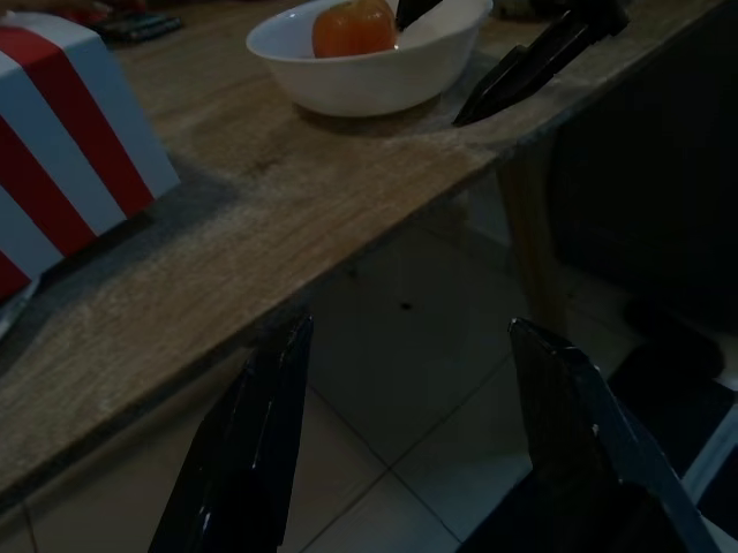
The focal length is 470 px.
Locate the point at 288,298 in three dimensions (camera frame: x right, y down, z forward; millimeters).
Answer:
(-35, 9, 192)

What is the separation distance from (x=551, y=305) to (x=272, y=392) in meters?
0.632

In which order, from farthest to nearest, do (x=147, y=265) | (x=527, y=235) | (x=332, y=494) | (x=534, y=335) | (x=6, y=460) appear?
(x=332, y=494) → (x=527, y=235) → (x=147, y=265) → (x=6, y=460) → (x=534, y=335)

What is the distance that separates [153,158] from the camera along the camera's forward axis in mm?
228

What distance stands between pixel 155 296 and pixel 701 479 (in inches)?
36.98

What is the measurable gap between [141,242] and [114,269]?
0.064 feet

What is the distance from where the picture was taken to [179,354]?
17.6cm

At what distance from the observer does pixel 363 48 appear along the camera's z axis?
0.300 m

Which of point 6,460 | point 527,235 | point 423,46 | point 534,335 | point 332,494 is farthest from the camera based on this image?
point 332,494

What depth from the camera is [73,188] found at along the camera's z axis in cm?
20.8

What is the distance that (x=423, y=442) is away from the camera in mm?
909

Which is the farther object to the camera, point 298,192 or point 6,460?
point 298,192

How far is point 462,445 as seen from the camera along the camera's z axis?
896mm

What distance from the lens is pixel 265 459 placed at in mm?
71

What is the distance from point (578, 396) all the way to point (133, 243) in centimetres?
22.1

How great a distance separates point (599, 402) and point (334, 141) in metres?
0.239

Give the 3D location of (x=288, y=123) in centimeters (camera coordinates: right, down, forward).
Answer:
(-5.7, -10.1, 30.9)

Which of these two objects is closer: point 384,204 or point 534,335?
point 534,335

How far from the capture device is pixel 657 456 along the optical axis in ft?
0.218

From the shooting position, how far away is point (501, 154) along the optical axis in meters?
0.250

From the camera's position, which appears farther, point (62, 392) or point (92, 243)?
point (92, 243)

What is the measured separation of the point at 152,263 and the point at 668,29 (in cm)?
39.3

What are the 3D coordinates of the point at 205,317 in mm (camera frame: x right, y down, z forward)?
(-68, 16, 189)
